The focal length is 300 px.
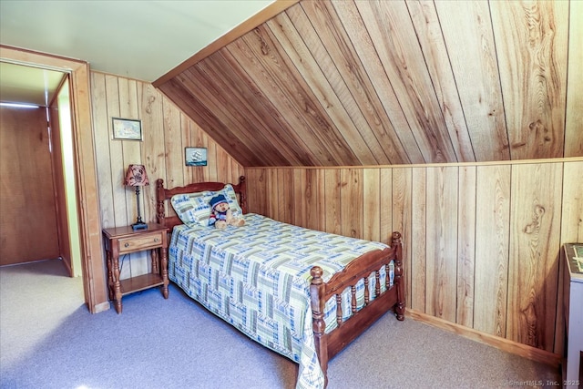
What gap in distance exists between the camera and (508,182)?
200 centimetres

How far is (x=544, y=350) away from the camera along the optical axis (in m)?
1.93

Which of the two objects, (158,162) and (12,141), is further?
(12,141)

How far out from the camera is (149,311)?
2.69m

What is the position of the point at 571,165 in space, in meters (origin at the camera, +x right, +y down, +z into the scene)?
(1.67, -0.17, 1.78)

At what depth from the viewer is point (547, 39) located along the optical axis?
1.34m

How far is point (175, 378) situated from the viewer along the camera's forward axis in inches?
72.0

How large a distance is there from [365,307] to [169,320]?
1638mm

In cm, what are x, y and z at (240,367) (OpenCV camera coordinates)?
(-33, 111, 192)

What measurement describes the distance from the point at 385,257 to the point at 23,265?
4666mm

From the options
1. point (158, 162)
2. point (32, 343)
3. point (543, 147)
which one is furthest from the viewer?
point (158, 162)

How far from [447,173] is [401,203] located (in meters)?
0.44

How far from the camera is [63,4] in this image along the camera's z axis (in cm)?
174

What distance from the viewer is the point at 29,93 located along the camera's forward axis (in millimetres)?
3418

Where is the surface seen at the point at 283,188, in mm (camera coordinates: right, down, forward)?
(-92, -76, 3555)

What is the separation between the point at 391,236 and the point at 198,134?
2.46 meters

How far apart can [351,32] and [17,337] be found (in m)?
3.20

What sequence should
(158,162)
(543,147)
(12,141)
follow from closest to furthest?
(543,147) < (158,162) < (12,141)

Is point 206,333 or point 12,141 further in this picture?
point 12,141

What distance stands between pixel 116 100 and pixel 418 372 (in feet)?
11.3

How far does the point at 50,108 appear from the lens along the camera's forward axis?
3.97m

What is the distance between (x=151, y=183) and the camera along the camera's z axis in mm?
3260

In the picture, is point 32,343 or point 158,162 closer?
point 32,343
